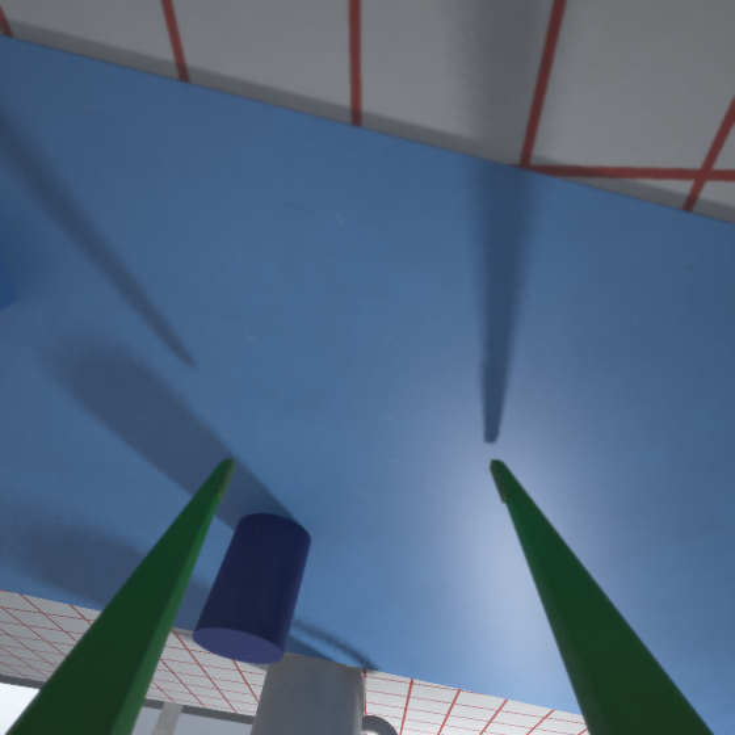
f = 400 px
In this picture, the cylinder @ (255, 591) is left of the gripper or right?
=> left
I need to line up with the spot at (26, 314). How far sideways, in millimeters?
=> Close to 106 mm left.
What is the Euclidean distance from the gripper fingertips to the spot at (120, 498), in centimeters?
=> Around 13.0 cm to the spot at (120, 498).
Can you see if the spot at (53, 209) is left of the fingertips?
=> Yes.
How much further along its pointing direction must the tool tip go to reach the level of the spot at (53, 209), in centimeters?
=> About 0.9 cm, forward only.
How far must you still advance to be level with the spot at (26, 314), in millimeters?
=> 17 mm ahead.
